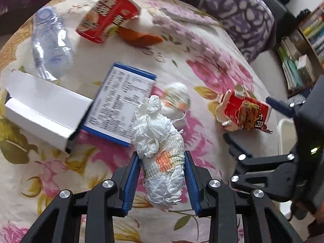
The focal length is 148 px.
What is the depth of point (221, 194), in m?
0.07
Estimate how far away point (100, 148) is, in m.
0.16
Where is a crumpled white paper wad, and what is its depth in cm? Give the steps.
Position in the image: (158, 143)
Opposite edges: (139, 157), (184, 145)
Apparent size = √((184 - 139)² + (157 - 145)²) = 47 px
Physical size ≈ 3.4 cm
Depth = focal length × physical size / apparent size = 148 × 3.4 / 47 = 10.7 cm
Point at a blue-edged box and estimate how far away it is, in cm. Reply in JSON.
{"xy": [121, 102], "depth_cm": 15.9}
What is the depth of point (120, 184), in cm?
8.0
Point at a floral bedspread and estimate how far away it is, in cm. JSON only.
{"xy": [44, 189], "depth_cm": 12.1}
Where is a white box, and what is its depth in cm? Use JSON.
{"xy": [44, 110], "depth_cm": 12.3}
